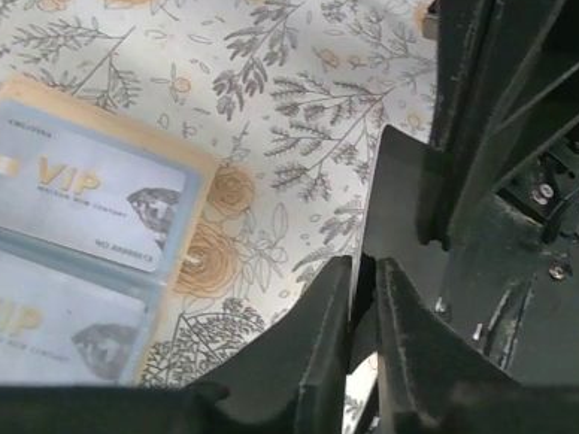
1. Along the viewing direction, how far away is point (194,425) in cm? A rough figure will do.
3
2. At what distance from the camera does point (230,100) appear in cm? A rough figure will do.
36
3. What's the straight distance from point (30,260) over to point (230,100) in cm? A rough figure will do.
14
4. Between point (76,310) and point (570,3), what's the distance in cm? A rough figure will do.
22
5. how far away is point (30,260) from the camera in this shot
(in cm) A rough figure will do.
28
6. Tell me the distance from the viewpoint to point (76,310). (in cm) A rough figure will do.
28
